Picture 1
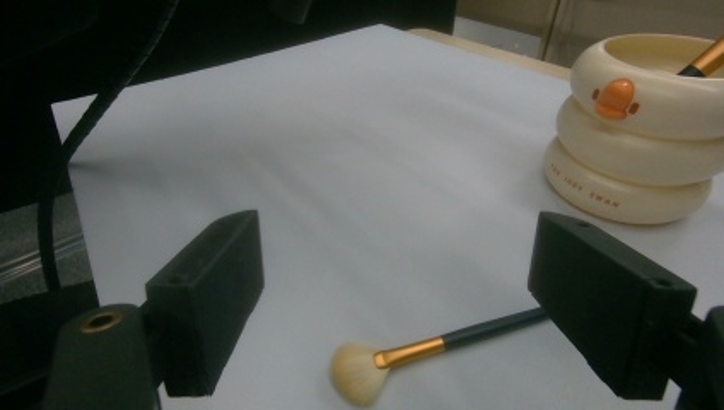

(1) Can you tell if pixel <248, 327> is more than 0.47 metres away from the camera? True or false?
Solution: false
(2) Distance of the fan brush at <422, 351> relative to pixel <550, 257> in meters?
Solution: 0.107 metres
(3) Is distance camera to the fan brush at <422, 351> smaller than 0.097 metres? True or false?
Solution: false
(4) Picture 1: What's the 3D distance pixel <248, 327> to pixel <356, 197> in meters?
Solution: 0.124 metres
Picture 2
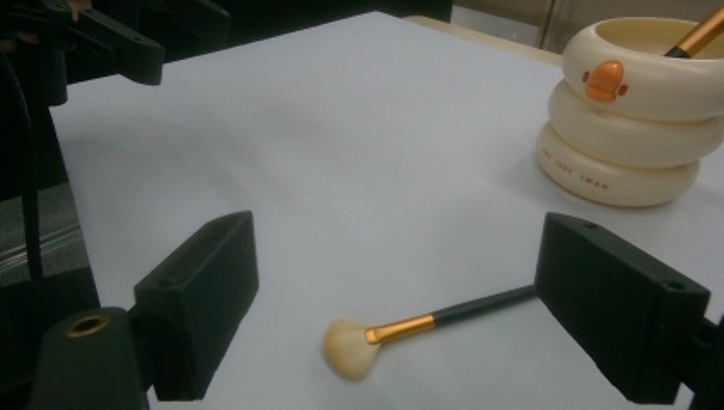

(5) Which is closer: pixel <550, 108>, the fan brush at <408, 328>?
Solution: the fan brush at <408, 328>
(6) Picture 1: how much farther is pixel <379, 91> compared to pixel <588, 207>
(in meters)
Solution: 0.179 metres
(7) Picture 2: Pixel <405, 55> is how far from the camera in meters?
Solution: 0.480 metres
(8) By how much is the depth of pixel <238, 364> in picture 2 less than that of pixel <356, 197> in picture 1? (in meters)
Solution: 0.104 metres
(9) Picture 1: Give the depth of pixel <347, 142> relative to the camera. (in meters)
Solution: 0.346 metres
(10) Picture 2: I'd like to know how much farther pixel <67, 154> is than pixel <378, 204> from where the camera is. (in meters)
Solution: 0.065 metres
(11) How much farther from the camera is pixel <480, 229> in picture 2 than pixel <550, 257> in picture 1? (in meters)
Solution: 0.152 metres
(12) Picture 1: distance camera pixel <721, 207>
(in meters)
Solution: 0.259 metres
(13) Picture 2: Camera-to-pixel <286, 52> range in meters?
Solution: 0.498 metres
